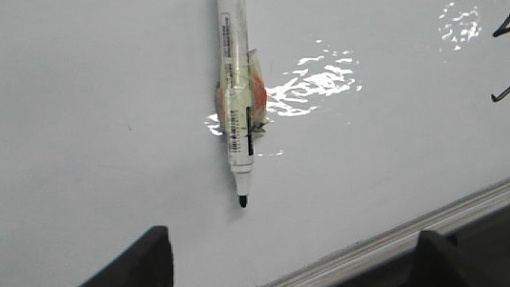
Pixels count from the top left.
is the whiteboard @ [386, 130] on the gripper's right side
yes
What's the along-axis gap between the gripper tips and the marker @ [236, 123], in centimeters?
approximately 14.4 cm
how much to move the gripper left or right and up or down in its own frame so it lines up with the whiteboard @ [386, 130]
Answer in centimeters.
6.4 cm to the right, 3.7 cm down
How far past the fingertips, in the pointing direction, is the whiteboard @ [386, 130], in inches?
approximately 7.4 in
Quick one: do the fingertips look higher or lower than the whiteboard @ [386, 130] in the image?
lower
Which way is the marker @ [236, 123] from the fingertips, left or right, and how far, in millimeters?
29 mm to the left
